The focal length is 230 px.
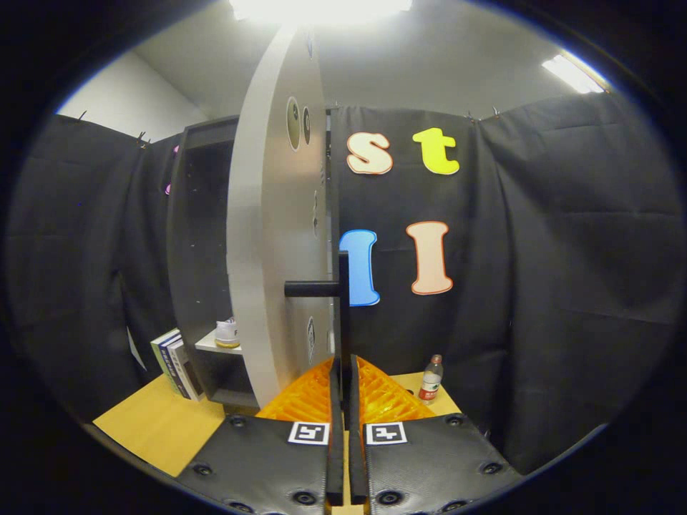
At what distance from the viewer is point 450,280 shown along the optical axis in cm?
81.8

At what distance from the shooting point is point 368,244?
2.731 feet

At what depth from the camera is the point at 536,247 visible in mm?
639

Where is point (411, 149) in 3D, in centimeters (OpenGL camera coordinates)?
(26.9, 50.3, -83.0)

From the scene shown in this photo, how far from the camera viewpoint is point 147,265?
72.1 cm

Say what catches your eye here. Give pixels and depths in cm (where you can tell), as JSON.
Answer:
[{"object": "wooden table", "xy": [152, 425]}, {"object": "shoe cabinet", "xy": [200, 251], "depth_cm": 53.8}, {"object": "small plastic bottle", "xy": [431, 378], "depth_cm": 53.3}, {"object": "dark handle", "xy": [331, 290]}, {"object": "pale shelf", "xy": [210, 345], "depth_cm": 45.6}]

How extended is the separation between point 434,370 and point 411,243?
503mm

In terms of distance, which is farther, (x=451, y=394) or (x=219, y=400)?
(x=451, y=394)

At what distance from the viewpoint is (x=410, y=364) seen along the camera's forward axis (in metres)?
0.82

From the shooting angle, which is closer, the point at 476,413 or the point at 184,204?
the point at 184,204

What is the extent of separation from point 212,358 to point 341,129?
1.03 metres

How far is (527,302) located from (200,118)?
2362mm

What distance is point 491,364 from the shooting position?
29.12 inches

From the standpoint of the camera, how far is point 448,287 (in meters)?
0.82

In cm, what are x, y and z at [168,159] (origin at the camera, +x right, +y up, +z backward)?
(-77.9, 51.3, -73.3)

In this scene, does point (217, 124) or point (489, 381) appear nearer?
point (217, 124)

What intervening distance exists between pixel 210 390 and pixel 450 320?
0.87 metres

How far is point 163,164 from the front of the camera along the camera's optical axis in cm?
73.1
